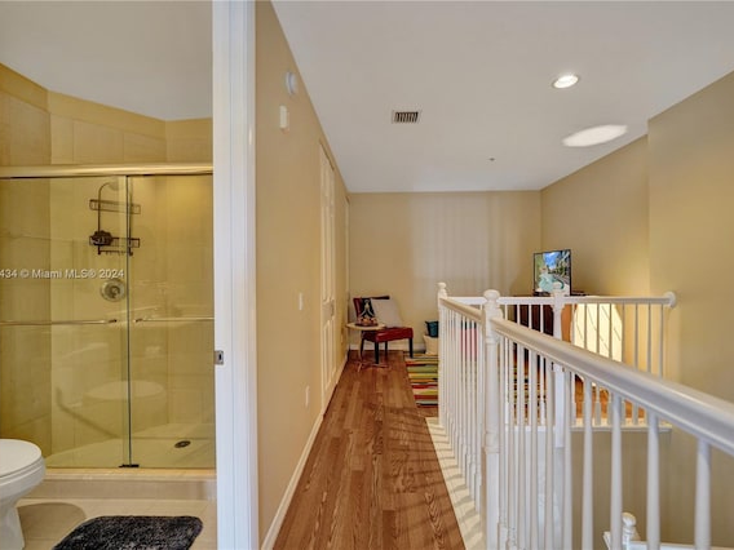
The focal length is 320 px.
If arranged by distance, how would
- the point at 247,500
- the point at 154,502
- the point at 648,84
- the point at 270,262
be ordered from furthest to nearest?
the point at 648,84
the point at 154,502
the point at 270,262
the point at 247,500

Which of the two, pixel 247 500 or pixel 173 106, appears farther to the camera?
pixel 173 106

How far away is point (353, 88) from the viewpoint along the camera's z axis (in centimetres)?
226

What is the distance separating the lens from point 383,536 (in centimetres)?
146

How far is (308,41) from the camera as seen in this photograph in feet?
5.94

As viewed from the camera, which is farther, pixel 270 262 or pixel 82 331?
pixel 82 331

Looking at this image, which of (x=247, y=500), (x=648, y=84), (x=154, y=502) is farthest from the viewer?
(x=648, y=84)

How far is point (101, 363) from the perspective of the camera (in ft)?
7.41

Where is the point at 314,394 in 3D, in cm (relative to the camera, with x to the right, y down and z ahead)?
(-38, 89, 242)

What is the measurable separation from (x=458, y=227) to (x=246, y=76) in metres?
4.49

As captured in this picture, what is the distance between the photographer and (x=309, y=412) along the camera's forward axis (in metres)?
2.21

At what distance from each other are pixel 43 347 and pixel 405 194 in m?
4.51

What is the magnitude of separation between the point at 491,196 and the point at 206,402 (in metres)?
4.81

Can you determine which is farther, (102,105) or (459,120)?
(459,120)

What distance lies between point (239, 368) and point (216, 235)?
49 centimetres

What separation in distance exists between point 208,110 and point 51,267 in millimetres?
1445

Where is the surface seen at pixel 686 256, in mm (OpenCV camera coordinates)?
(2403, -140, 2393)

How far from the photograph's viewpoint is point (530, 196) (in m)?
5.17

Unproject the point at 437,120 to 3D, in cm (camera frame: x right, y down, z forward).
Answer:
(61, -132, 277)

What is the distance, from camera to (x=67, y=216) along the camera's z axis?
7.03 ft

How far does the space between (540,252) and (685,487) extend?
3357 mm

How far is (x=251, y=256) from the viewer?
1233mm

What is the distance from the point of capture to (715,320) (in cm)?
219
